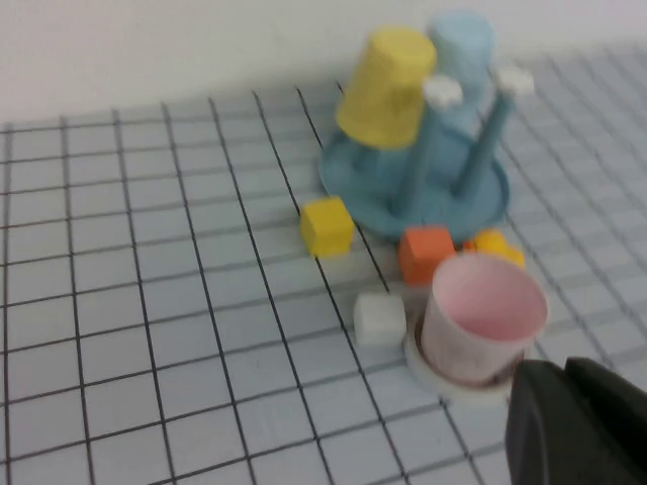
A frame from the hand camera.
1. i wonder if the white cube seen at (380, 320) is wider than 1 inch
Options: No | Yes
Yes
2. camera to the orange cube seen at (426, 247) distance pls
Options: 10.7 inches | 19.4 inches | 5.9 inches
19.4 inches
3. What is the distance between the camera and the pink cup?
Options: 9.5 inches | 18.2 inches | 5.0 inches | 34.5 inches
18.2 inches
